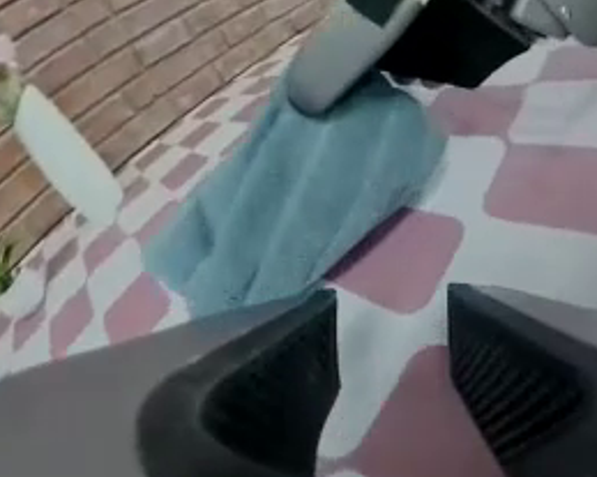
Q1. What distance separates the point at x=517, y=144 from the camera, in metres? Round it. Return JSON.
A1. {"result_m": 0.19}

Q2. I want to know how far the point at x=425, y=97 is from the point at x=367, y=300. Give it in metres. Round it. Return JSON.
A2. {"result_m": 0.20}

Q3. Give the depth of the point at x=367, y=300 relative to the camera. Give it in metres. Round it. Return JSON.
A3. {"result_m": 0.19}

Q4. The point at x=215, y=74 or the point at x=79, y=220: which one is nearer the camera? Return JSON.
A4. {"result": "point at x=79, y=220"}

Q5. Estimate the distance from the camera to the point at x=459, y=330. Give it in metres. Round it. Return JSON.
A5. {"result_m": 0.11}

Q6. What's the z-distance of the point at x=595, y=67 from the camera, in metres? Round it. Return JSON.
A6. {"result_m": 0.18}

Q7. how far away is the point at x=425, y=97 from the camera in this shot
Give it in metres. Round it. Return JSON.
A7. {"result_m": 0.29}

